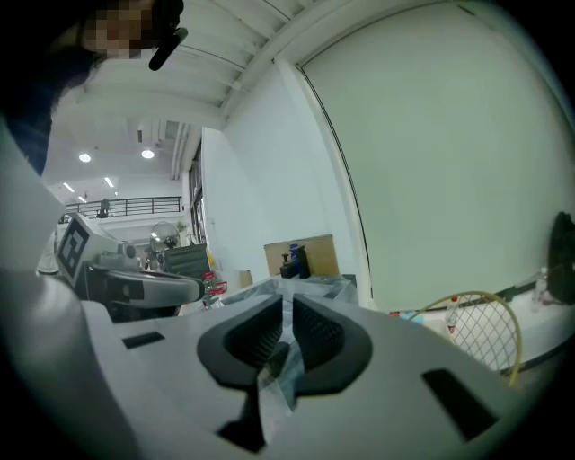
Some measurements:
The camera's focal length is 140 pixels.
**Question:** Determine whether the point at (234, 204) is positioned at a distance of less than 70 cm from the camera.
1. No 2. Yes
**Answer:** 1. No

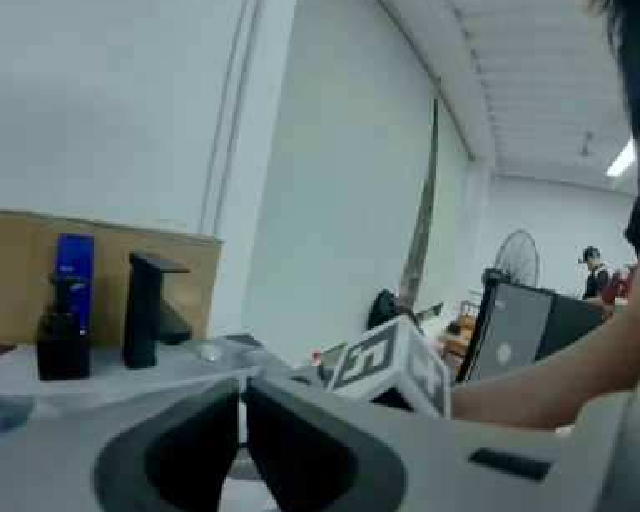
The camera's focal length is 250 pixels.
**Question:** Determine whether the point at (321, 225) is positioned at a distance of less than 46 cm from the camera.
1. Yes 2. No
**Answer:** 2. No

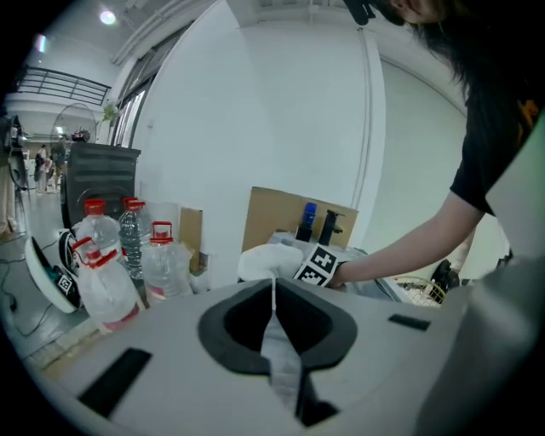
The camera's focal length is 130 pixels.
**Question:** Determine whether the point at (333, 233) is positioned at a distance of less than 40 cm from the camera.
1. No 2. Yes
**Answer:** 1. No

